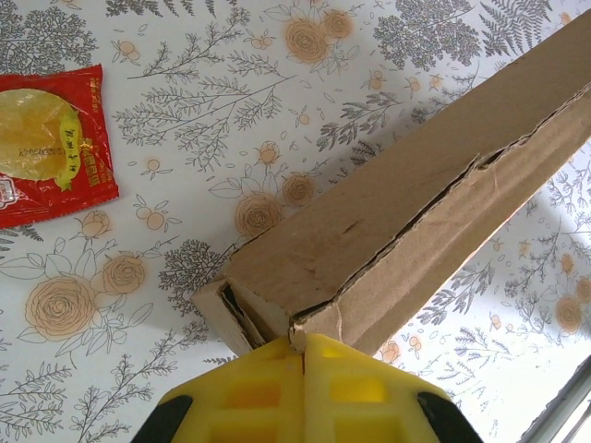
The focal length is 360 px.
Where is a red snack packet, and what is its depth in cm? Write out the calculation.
Position in the image: (46, 147)
Opposite edges: (45, 75), (60, 216)
Apparent size = sqrt((60 - 45)**2 + (216 - 75)**2) = 142 px
Real size ~ 9.6 cm
Distance = focal length * real size / apparent size = 360 * 9.6 / 142 = 24.3 cm
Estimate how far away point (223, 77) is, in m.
0.297
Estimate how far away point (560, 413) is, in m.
0.364
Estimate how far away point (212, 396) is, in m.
0.064
